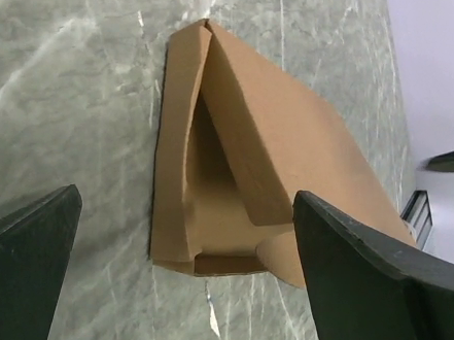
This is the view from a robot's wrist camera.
From the end effector fingertips to the paper box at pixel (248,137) it is 6.7 centimeters.
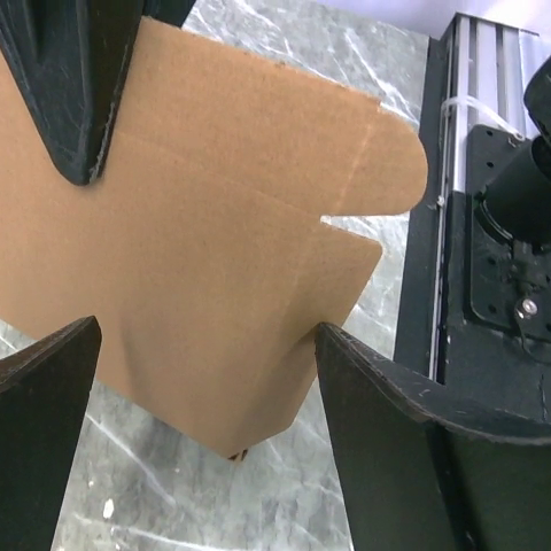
From the end effector fingertips to the paper box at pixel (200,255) it is 3.1 centimeters.
